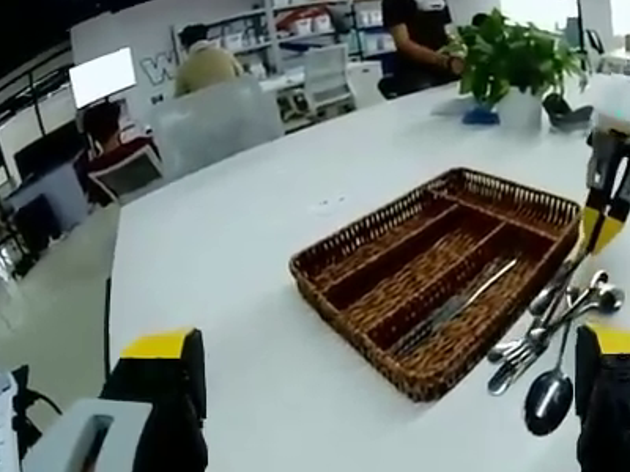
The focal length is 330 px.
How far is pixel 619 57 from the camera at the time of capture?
181.2 centimetres

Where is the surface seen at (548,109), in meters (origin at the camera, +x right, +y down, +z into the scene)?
(0.630, -0.336, 0.694)

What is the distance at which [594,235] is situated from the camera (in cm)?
25.4

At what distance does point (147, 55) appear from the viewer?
4255 mm

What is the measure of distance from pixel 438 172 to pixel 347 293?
39.4cm

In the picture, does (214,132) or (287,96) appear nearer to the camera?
(214,132)

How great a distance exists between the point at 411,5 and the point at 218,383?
1.69 metres

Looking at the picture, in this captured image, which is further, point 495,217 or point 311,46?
point 311,46

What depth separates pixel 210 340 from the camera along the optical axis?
42.2cm

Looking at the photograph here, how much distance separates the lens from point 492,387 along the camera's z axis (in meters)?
0.27

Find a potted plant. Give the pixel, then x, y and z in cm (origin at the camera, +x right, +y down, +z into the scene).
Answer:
[517, 66], at (47.2, -39.9, 60.9)

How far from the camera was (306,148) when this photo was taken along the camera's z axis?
1.00 metres

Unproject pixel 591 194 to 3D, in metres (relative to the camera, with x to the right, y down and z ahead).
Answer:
(0.281, -0.035, 0.254)

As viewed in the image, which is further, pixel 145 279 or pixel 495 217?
pixel 145 279

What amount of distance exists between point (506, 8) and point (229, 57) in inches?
192.01

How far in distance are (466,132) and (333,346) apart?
28.58 inches

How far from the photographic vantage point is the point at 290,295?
46.3 cm

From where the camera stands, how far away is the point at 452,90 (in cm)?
129.6
